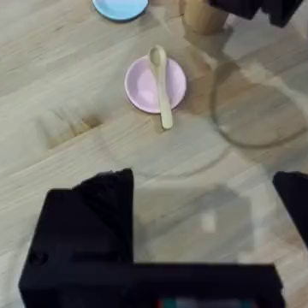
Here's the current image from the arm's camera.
For this image, determine the depth of point (115, 13). In cm, please. Reply in plain English.
=> About 42.1 cm from the camera.
In this picture, how far from the camera is the wooden spoon at (160, 85), in cm? Reply in plain English.
=> Approximately 39.6 cm.
i need the depth for the pink plate at (141, 89)
In cm, please. Reply in plain English.
=> Close to 40.7 cm.
